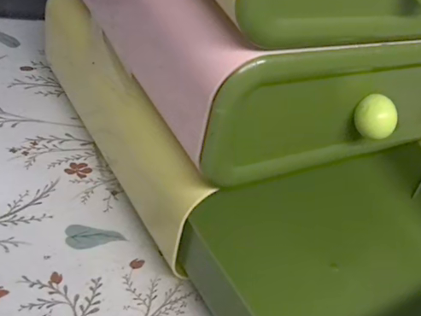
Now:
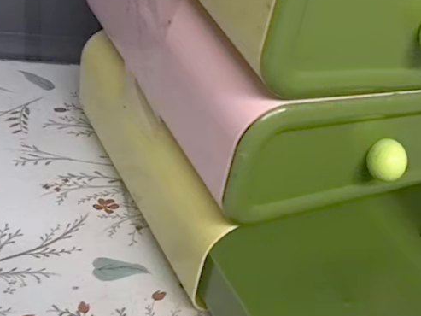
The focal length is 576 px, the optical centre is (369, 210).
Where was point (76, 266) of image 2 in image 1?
[47, 234]
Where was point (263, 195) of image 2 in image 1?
[244, 155]
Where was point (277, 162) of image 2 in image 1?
[258, 119]
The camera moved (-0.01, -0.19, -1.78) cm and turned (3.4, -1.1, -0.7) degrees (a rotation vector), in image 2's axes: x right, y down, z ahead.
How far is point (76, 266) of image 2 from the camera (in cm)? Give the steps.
Same point in image 1: (47, 234)
Lens distortion: small, but non-square pixels can throw off triangulation
Depth ≈ 34.5 cm
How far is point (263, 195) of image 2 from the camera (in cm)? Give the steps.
Same point in image 1: (244, 155)
Lens distortion: small
Corrected for the turn = (244, 155) rotated by (-3.4, 1.1, 0.7) degrees = (256, 188)
Shift in x = 256 - 263 = -7 px, too small to triangulate
Depth ≈ 30.1 cm
